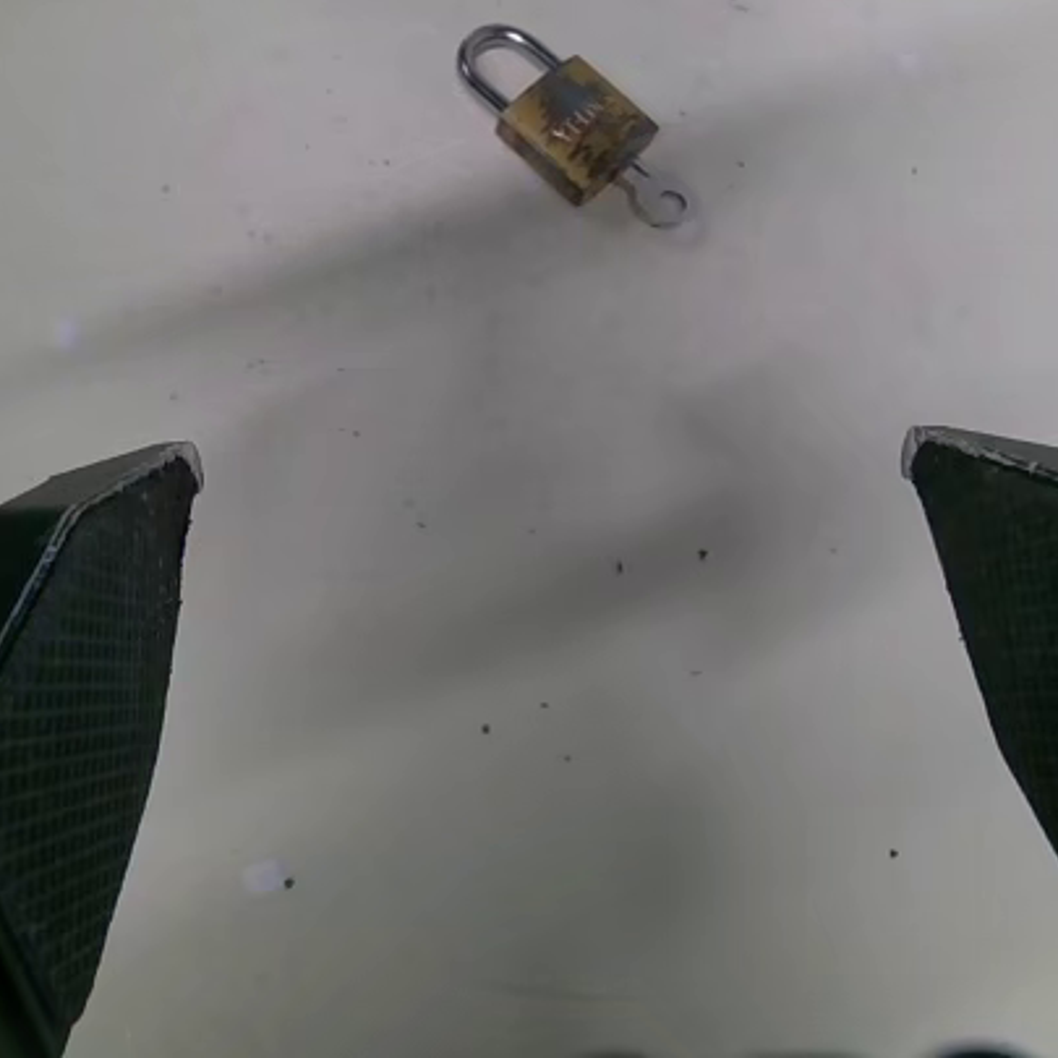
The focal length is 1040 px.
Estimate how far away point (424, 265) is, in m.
0.194
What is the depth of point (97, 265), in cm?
18.7
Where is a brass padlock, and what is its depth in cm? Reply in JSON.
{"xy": [581, 131], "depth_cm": 19.7}
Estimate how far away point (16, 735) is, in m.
0.064
